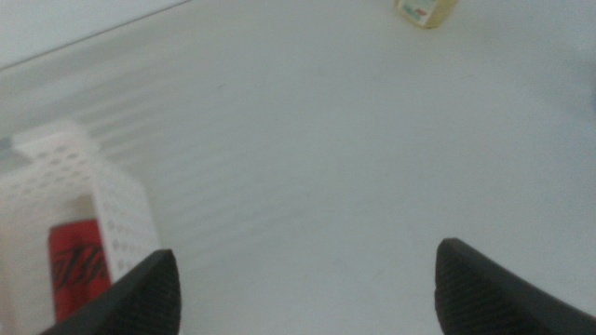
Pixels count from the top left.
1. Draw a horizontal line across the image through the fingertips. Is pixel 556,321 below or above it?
Below
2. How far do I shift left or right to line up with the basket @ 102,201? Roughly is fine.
Left 0.15 meters
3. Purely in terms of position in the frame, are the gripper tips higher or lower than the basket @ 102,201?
Lower
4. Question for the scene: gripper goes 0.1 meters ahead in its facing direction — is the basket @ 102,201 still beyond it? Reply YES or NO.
YES
